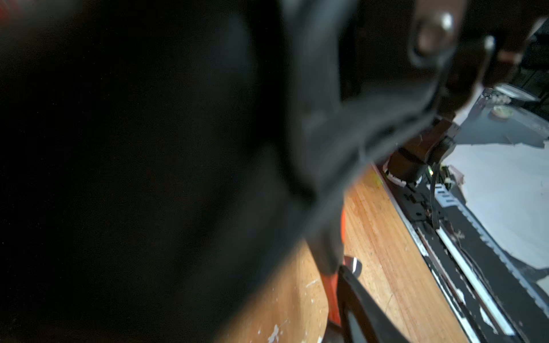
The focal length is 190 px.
- Could you estimate how far the point at (437, 310) is from the camera in millimeters? Answer in a sentence.
- Seen from the camera, the point at (437, 310) lies at a depth of 255 mm.
- which one is more distant the point at (427, 172) or the point at (465, 293)
Answer in a sentence.
- Given the point at (427, 172) and the point at (465, 293), the farther one from the lens is the point at (427, 172).
- Given the point at (447, 199) and the point at (351, 313), return the one farther from the camera. Answer in a sentence.
- Of the point at (447, 199) and the point at (351, 313), the more remote from the camera is the point at (447, 199).
